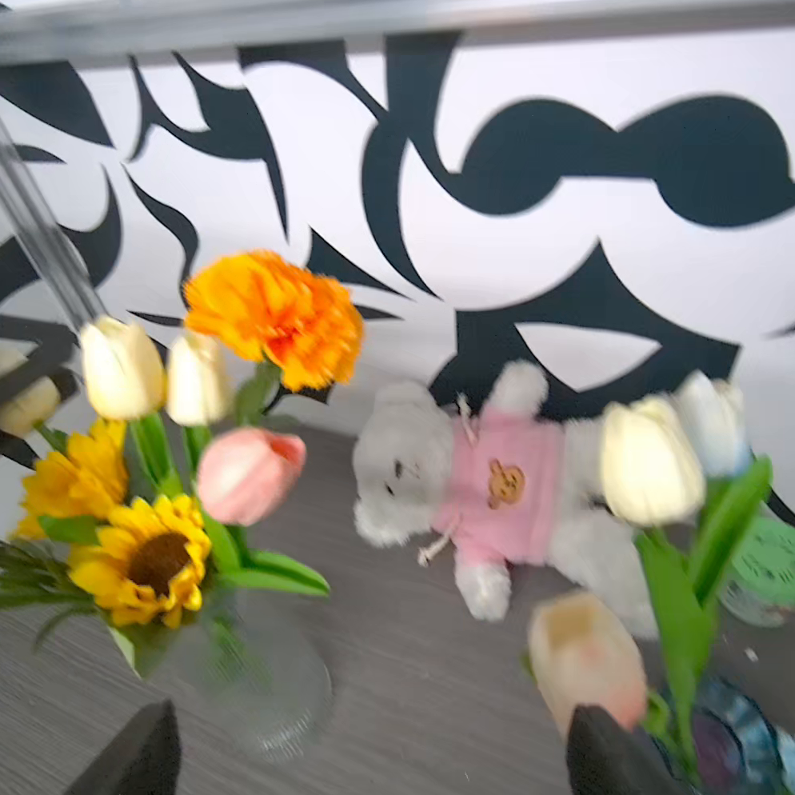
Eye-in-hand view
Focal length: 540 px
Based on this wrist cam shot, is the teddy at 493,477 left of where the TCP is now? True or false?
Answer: false
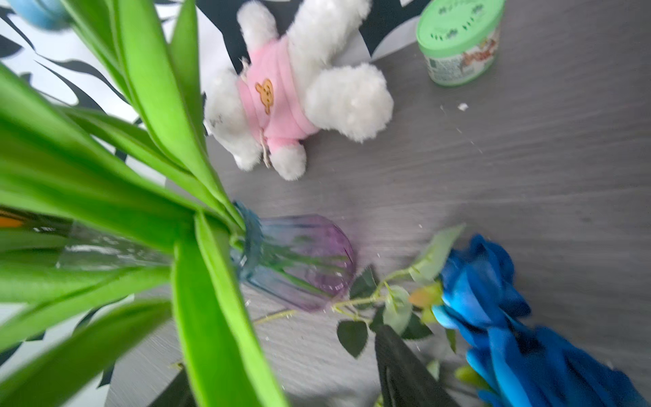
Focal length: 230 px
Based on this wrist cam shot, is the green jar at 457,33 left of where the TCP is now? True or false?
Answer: false
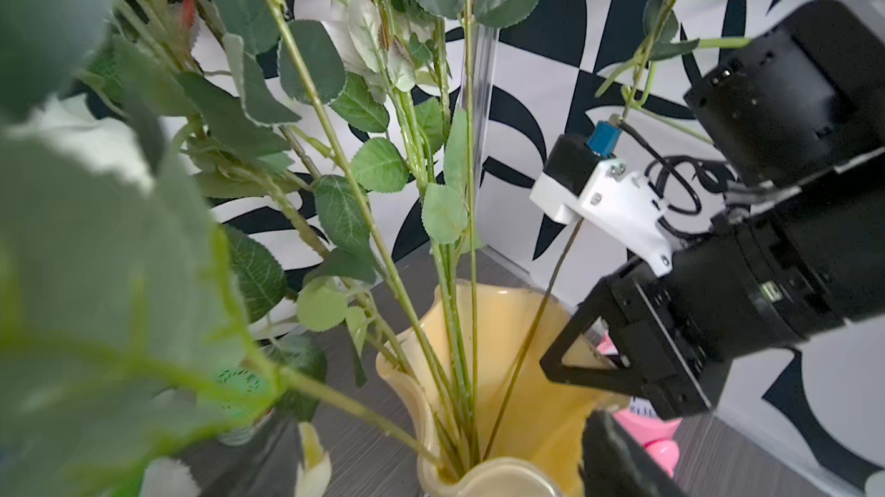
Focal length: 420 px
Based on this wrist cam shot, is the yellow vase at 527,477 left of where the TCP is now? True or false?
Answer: false
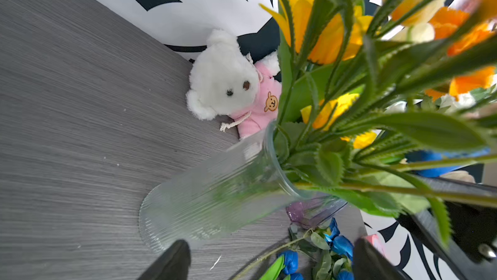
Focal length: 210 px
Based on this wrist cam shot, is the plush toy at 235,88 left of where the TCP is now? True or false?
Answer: true
